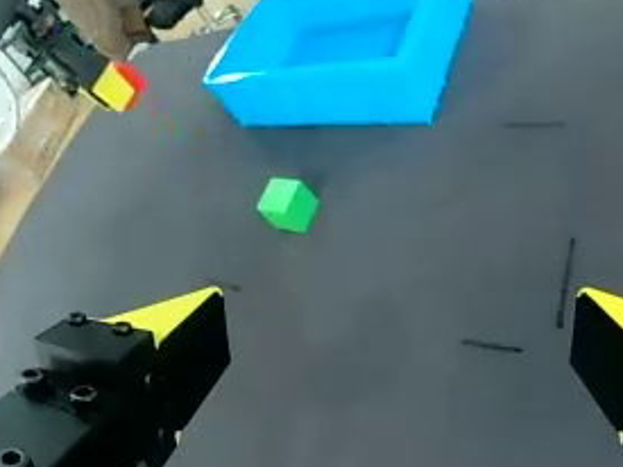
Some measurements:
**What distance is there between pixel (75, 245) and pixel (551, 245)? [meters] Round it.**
0.54 m

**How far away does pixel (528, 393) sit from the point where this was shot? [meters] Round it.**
0.23 m

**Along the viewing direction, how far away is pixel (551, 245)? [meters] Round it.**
0.26 m

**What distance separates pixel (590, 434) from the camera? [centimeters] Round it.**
20 cm

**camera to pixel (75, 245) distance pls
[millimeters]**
570 mm

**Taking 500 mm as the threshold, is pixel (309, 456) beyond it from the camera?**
No

